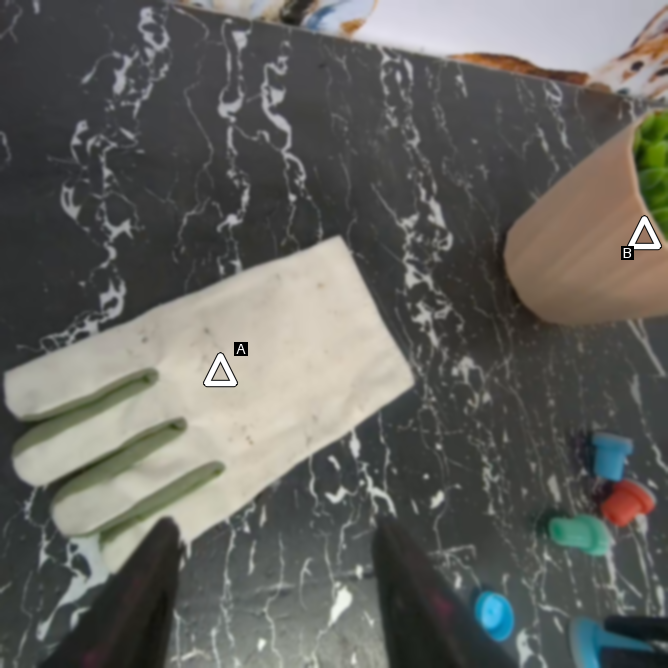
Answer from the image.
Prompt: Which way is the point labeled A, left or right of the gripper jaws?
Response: left

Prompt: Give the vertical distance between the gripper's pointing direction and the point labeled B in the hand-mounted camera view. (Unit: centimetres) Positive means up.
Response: 3.1

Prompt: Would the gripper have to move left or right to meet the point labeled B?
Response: right

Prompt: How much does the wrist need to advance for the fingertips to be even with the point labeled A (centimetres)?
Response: 15.2

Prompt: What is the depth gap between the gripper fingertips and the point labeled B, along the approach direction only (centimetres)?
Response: 17.2

